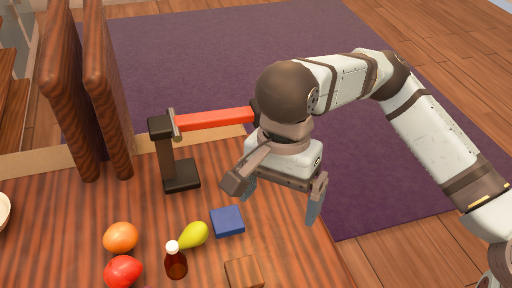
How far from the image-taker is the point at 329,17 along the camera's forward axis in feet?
12.817

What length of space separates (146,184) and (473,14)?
4204 mm

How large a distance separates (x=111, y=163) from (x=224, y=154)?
15.46 inches

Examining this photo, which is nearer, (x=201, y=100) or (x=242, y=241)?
(x=242, y=241)

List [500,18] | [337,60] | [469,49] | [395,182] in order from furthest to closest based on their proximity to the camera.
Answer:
[500,18]
[469,49]
[395,182]
[337,60]

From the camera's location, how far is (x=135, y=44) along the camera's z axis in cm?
338.5

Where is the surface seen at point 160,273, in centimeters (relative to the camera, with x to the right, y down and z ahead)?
(-26.1, 35.4, 105.4)

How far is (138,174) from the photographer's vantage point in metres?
1.307

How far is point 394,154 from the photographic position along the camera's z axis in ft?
8.246

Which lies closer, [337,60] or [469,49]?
[337,60]

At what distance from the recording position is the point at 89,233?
1136mm

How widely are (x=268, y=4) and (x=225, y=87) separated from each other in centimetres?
155.4

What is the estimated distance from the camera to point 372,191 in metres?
2.281

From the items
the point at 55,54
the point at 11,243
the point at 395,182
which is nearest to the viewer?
the point at 55,54

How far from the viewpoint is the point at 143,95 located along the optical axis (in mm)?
2864

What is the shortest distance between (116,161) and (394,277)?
1.455 metres

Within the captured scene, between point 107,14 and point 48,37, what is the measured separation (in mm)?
3033

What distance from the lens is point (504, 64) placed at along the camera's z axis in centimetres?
341.1

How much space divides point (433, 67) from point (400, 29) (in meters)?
0.684

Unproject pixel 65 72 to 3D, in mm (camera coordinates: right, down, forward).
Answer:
(-526, -197, 1065)

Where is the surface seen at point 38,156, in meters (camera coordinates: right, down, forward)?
(-0.952, 0.055, 1.688)

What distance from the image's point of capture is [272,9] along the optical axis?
13.090ft

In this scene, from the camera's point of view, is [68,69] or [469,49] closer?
[68,69]
